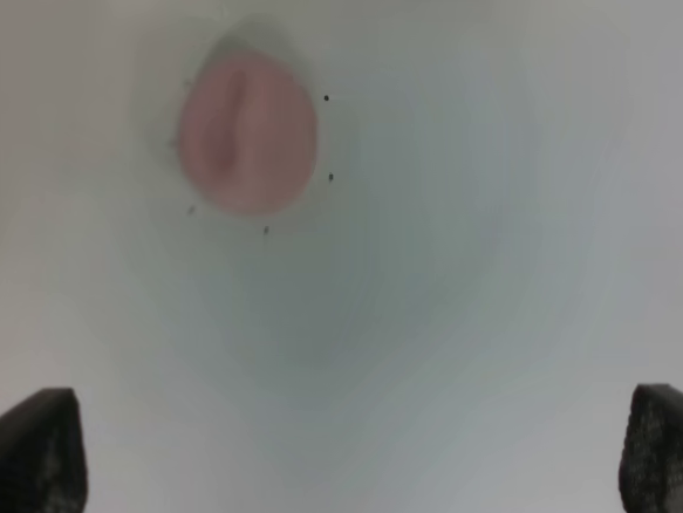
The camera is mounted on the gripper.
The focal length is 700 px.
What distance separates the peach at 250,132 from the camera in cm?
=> Looks like 32.0 cm.
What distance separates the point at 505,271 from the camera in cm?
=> Close to 32.0 cm.
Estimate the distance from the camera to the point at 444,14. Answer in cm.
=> Maybe 33.6 cm.
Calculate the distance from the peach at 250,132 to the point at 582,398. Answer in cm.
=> Somewhere around 18.9 cm.
